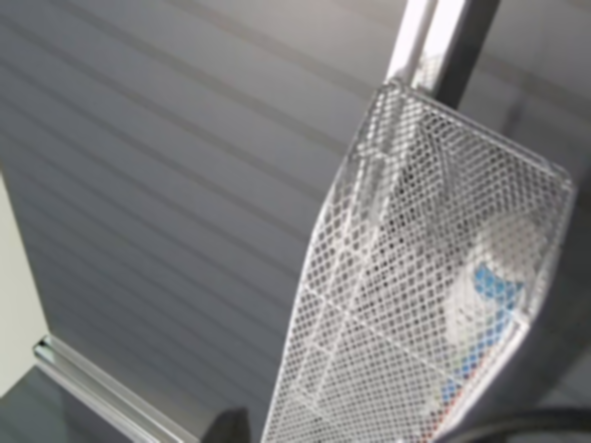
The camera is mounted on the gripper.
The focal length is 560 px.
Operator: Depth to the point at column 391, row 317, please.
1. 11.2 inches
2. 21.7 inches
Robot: 1
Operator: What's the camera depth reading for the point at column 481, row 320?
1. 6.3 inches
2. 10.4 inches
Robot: 2
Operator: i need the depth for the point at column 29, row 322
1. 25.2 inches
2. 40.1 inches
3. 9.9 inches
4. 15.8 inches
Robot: 2
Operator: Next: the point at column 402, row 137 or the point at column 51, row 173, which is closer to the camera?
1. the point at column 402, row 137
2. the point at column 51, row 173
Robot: 1
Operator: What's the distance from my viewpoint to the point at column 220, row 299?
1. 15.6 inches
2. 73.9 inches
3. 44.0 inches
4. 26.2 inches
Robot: 4
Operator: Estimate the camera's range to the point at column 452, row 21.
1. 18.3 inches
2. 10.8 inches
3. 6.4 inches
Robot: 2
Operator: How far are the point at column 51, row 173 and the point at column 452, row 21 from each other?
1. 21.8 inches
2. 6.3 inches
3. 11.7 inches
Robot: 1
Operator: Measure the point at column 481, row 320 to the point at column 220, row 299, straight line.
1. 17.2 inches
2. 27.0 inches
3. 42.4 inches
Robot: 1
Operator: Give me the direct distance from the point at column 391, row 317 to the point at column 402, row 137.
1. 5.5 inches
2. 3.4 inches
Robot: 2
